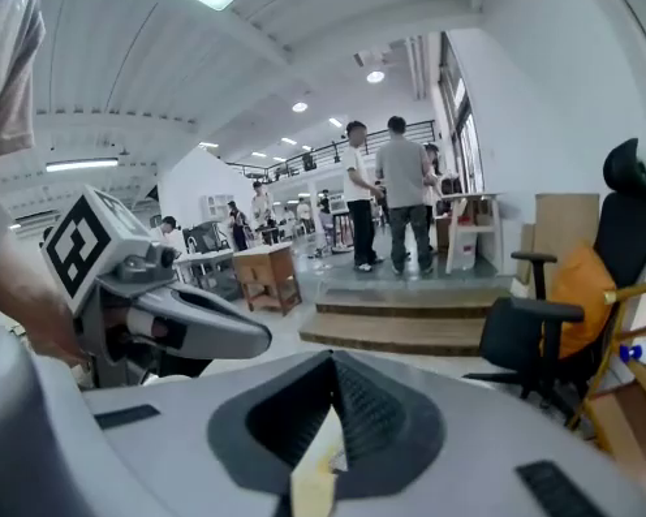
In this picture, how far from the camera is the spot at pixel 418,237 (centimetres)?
About 177.8 cm
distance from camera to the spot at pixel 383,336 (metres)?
About 1.350 m
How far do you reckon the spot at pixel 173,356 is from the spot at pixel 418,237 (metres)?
About 1.977 m
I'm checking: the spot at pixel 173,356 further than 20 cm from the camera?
No
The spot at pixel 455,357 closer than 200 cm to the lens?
Yes
